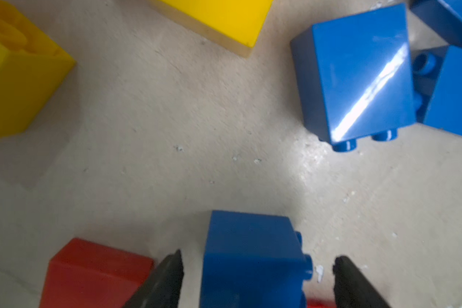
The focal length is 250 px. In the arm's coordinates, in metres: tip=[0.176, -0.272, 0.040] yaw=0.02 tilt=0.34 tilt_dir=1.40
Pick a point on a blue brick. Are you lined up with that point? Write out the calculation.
Blue brick: at (250, 272)
Where the gripper would land: (262, 271)
Error right in the image: about -0.005 m
Error up in the image: about 0.005 m
Image right, in the arm's axes = (cos(yaw), sin(yaw)) = (cos(0.02), sin(0.02)) = (1.000, 0.020)
Image up, in the arm's axes = (-sin(yaw), cos(yaw)) = (-0.020, 1.000)
Move = error right * image right + error up * image up = -0.005 * (1.000, 0.020) + 0.005 * (-0.020, 1.000) = (-0.005, 0.005) m
New position = tip + move = (0.176, -0.272) + (-0.005, 0.005) = (0.171, -0.267) m
Distance to move = sqrt((-0.005)^2 + 0.005^2) = 0.007 m
Lined up (within 0.02 m)? 0.007 < 0.02, so yes
